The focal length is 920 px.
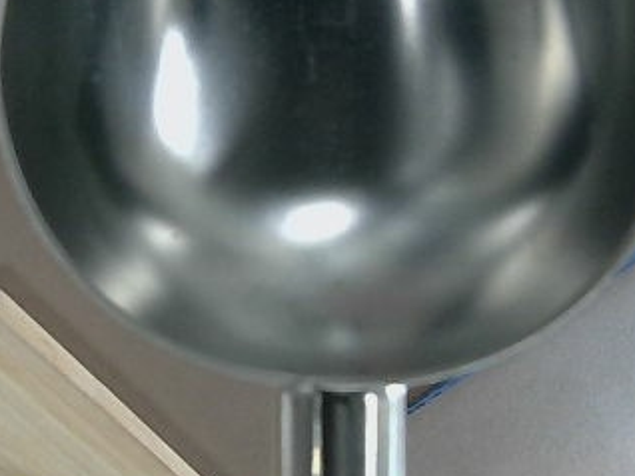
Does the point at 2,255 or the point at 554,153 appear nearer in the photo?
the point at 554,153

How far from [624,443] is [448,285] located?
416mm

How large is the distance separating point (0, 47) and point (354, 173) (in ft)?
0.185

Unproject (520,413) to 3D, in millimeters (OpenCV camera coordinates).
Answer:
(103, 89, 475)

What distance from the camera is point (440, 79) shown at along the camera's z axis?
129 mm

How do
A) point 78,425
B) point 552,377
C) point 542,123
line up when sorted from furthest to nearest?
1. point 552,377
2. point 78,425
3. point 542,123

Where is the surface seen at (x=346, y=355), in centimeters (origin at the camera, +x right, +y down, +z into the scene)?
(0.4, 1.5, 12.2)

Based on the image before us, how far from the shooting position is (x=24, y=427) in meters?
0.384

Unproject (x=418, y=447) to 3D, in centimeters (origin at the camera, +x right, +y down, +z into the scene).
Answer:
(5.1, 10.6, 46.9)

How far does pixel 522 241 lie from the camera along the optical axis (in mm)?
132

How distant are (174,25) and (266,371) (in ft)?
0.160

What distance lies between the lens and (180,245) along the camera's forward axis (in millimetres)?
127

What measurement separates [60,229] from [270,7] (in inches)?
1.69

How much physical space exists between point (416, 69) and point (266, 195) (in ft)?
0.088

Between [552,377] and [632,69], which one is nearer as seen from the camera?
[632,69]

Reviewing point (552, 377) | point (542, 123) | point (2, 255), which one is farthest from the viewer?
point (552, 377)

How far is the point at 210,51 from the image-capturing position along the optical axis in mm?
126

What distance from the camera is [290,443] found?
0.368 feet

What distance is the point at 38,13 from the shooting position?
13.3cm

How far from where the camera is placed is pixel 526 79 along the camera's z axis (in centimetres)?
13.2

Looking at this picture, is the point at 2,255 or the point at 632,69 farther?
the point at 2,255

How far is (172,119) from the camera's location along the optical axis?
12.7 centimetres
